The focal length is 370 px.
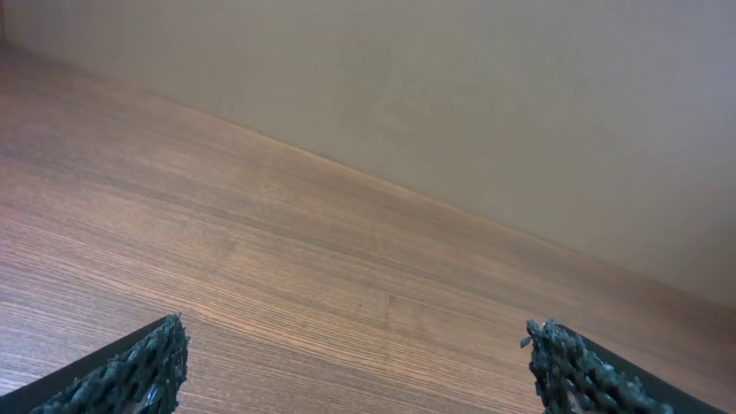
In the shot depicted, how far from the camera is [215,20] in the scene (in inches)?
20.87

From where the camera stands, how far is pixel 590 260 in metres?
0.669

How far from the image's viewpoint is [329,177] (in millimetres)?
563

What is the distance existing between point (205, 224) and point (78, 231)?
101 millimetres

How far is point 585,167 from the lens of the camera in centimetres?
61.3

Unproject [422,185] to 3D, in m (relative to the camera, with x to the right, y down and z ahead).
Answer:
(0.092, -0.039, 0.641)

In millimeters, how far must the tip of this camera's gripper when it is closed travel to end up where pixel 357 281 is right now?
294

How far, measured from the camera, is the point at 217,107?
58.9 centimetres

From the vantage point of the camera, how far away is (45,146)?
0.379 m

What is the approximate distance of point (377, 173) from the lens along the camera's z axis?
633mm

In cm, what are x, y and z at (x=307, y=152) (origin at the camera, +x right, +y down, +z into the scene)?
(-10.0, -9.2, 61.2)

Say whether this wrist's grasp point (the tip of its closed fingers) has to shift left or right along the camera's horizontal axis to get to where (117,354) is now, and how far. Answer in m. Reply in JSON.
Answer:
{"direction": "left", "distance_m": 0.047}

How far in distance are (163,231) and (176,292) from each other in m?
0.077

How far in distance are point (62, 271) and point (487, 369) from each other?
36.0cm

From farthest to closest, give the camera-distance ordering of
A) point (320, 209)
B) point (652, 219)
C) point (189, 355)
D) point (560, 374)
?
1. point (652, 219)
2. point (320, 209)
3. point (189, 355)
4. point (560, 374)

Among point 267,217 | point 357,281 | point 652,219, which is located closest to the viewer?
point 357,281

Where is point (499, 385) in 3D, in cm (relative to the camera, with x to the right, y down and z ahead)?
(11.9, 16.1, 33.6)

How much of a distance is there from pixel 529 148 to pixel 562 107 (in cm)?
7.7

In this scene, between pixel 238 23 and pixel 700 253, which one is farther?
pixel 700 253

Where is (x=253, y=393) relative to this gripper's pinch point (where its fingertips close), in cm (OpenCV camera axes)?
(-7.6, 9.1, 15.4)

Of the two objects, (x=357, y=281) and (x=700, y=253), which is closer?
(x=357, y=281)

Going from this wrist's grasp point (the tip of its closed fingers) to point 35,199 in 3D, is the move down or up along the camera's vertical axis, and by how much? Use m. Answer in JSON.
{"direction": "up", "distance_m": 0.041}

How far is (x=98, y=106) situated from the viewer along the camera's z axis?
0.485 m

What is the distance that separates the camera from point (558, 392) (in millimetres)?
89

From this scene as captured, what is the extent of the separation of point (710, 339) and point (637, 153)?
0.312 meters

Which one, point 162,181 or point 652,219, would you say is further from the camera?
point 652,219

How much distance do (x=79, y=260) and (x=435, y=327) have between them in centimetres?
31.1
